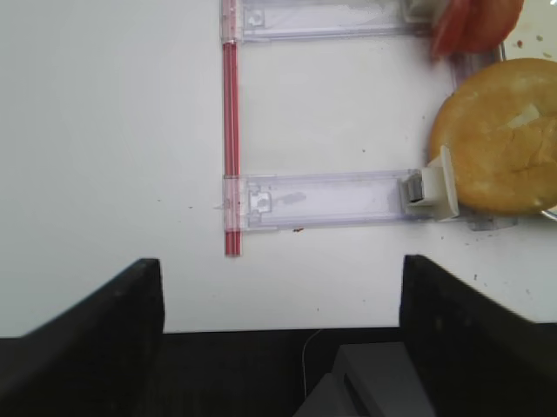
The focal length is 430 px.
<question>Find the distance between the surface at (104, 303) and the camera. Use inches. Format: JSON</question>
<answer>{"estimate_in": 3.5}</answer>
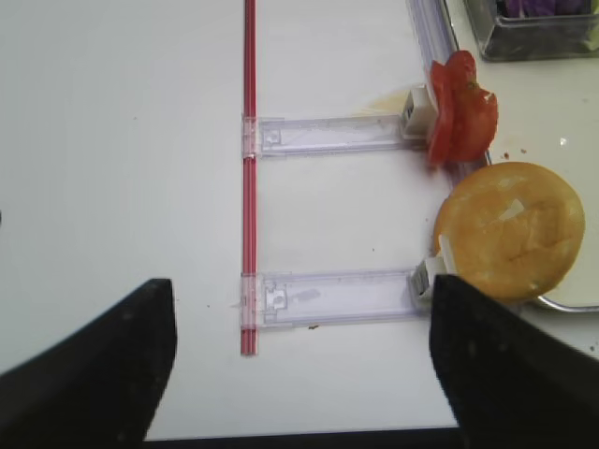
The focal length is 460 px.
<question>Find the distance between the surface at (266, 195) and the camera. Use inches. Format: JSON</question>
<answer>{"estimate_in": 14.3}</answer>
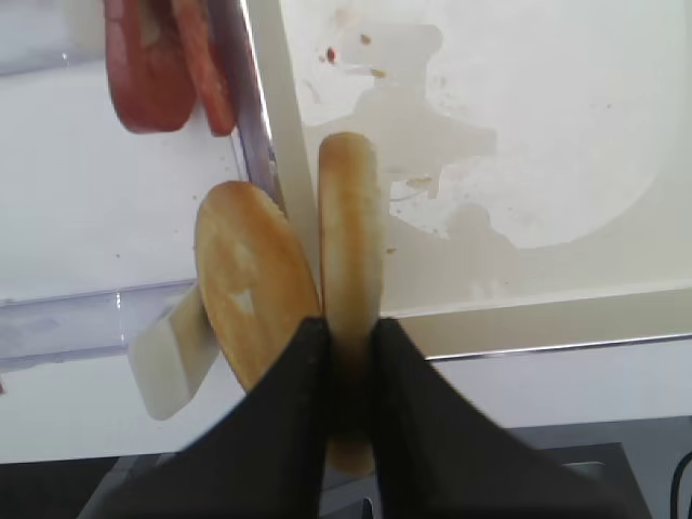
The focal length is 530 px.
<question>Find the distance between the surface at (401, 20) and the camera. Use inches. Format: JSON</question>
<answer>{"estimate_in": 8.3}</answer>
